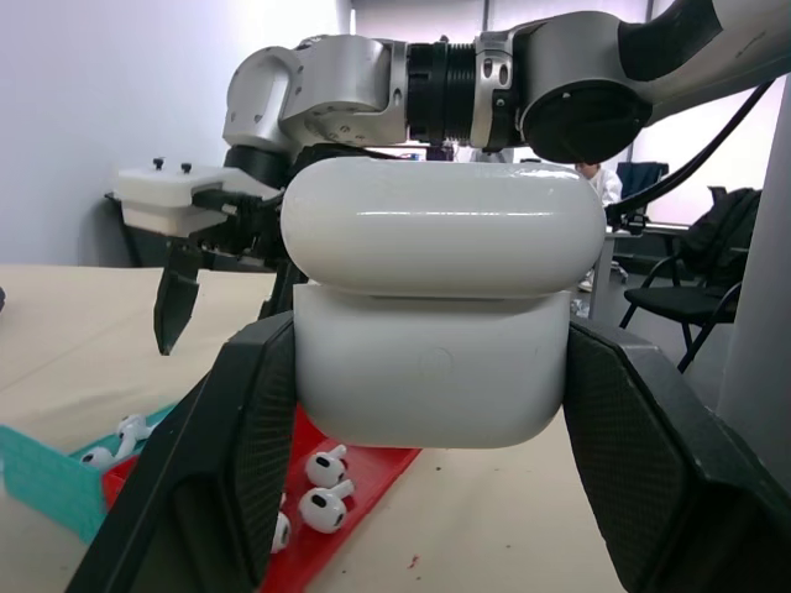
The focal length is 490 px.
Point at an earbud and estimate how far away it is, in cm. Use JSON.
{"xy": [323, 509], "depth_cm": 20.5}
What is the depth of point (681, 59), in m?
0.245
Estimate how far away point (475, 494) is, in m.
0.233
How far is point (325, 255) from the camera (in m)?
0.078
